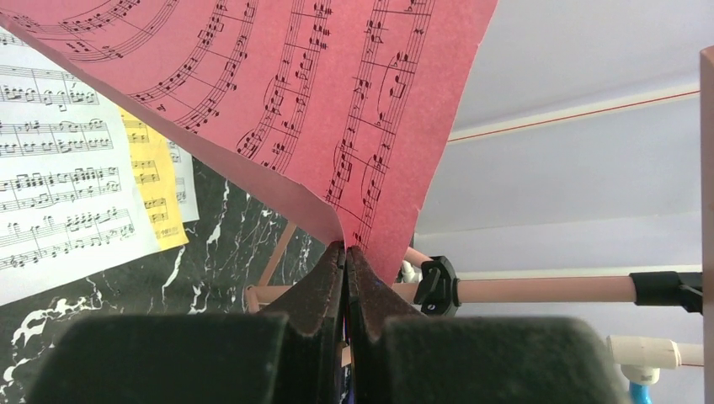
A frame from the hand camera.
- Tell me how far into the scene pixel (291, 256) sits, measured from the camera. Report lengths in mm. Number only.
= 574
- Tell me how far into the scene pixel (643, 374) sits, measured from the camera. Report lengths in mm. Number only.
= 431
- Tell me how far into the scene pixel (711, 248) sits, measured from the camera. Report lengths in mm. Number only.
= 182
- Tell me how far into the scene pixel (611, 326) sits, measured from the camera. Report lengths in mm. Number only.
= 831
- Tell me how far into the scene pixel (342, 247) sits, measured from the camera. Report lengths in mm. Number only.
= 134
- Tell me how far into the scene pixel (391, 87) sits, measured from the camera. Report lengths in mm. Number only.
= 133
- Need depth of pixel (540, 143) from the camera. Report lengths in mm. Number only.
= 759
